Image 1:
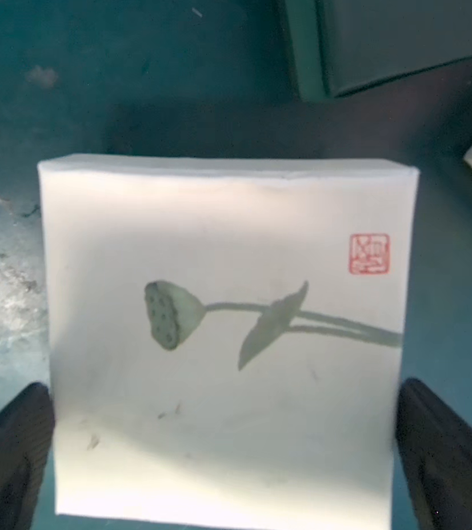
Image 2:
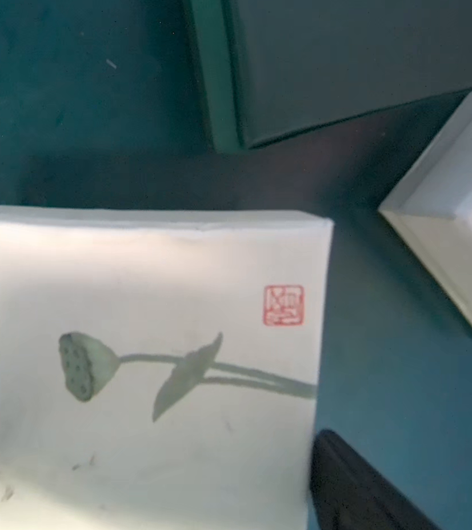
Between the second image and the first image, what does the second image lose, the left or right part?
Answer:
left
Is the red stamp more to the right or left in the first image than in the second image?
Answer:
right
